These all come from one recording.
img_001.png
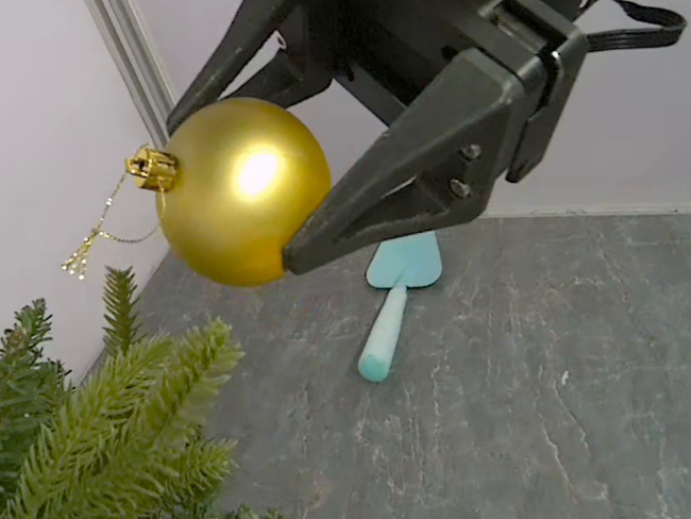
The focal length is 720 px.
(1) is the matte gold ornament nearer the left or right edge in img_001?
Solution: left
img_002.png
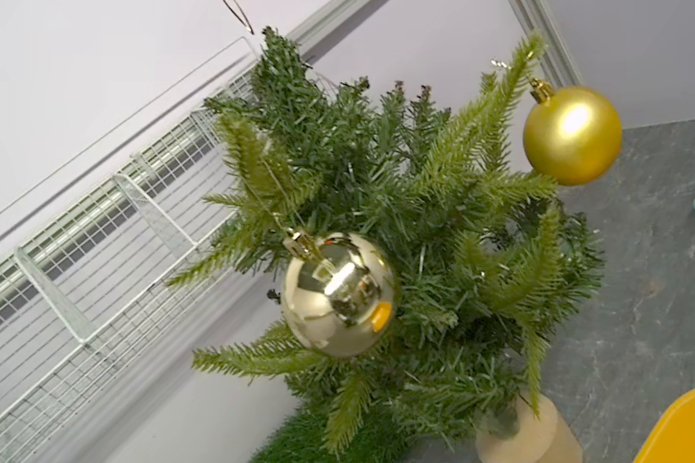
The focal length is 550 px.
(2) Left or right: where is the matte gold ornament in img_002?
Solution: right
